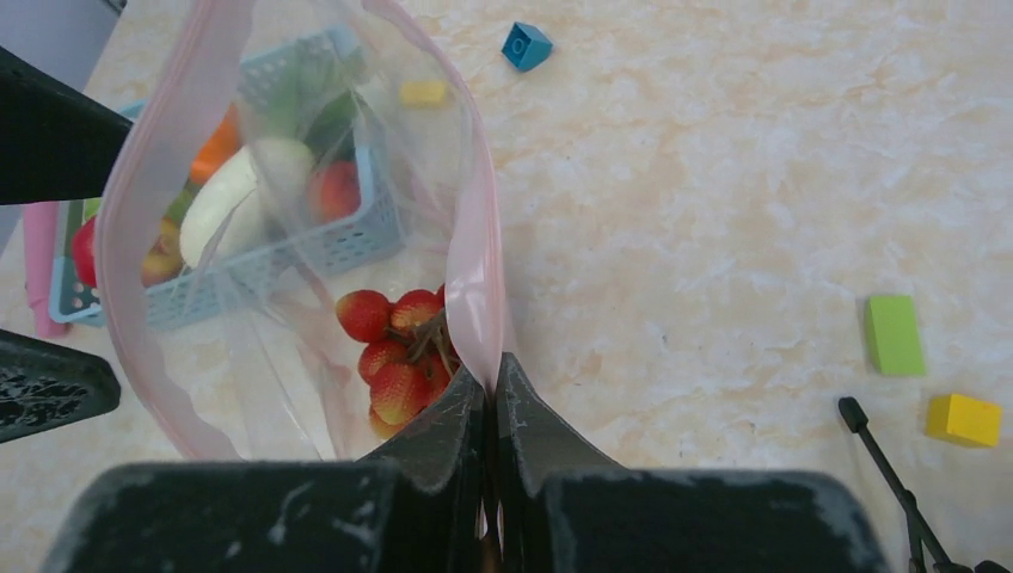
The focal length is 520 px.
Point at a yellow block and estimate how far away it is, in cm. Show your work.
Location: (963, 417)
Edge pixels: (958, 444), (969, 396)
Size in pixels = sqrt((969 - 958)**2 + (444 - 396)**2) = 49 px
True size ~ 3.0 cm
Depth = focal length * true size / size in pixels = 520 * 3.0 / 49 = 31.8 cm
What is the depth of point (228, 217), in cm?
39.2
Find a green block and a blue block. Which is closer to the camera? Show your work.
Green block: pixel (894, 334), depth ~ 33.9 cm
Blue block: pixel (526, 44), depth ~ 48.6 cm
Depths: 33.9 < 48.6
Answer: green block
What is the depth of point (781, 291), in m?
0.38
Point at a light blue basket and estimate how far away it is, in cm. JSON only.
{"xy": [298, 252], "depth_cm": 42.0}
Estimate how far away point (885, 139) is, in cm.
40.1
